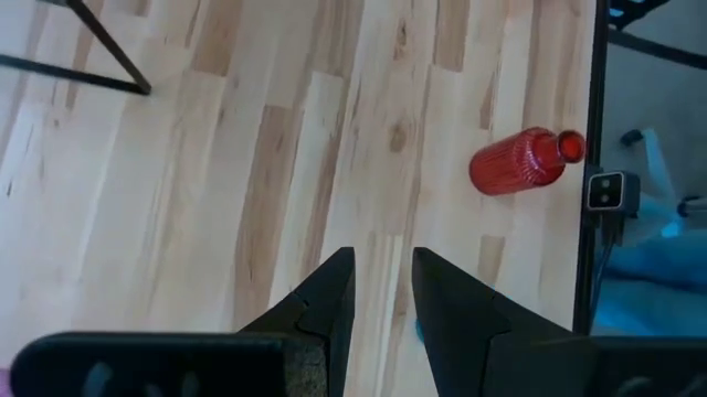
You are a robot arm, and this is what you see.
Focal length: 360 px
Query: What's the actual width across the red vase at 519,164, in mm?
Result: 54 mm.
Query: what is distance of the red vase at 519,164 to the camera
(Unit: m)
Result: 0.337 m.
